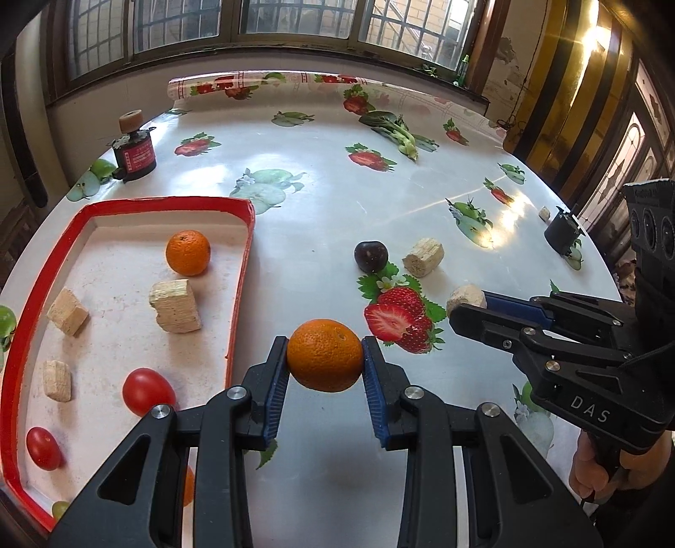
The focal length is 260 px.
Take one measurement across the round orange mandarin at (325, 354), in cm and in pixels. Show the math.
True size ≈ 3.2 cm
Edges: (321, 391), (329, 319)
Size in the image = √((329 − 321)² + (391 − 319)²) = 72 px
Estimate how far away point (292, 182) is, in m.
0.29
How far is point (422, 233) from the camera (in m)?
0.27
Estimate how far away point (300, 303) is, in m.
0.19
